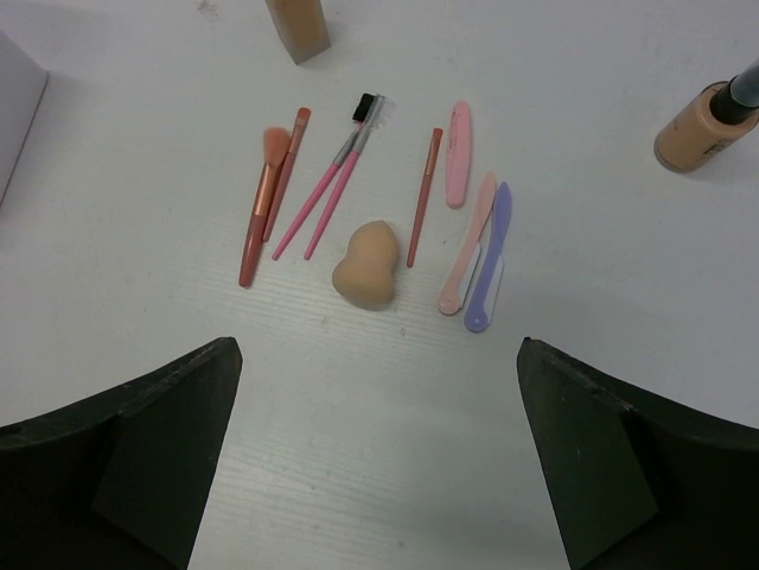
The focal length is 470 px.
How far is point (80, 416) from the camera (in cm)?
8.3
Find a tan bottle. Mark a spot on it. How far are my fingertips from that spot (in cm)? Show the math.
Where the fingertips would meet: at (375, 348), depth ≈ 14.9 cm
Tan bottle: at (724, 113), depth ≈ 26.5 cm
Forward = object depth − fingertip depth = 26.5 − 14.9 = 11.6 cm
Right of the fingertips ≈ 20.0 cm
Down from the fingertips ≈ -11.8 cm
Distance = √(forward² + right² + down²) = √(11.6² + 20.0² + (-11.8)²) = 26.0 cm
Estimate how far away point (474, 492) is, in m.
0.29
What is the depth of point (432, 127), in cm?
33.6
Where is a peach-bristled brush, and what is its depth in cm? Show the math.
Location: (275, 137)
Edges: (251, 283), (278, 127)
Span in the image = √((278 − 251)² + (283 − 127)²) = 158 px
True span ≈ 11.1 cm
Distance = focal length × true span ÷ span in the image = 470 × 11.1 ÷ 158 = 33.0 cm
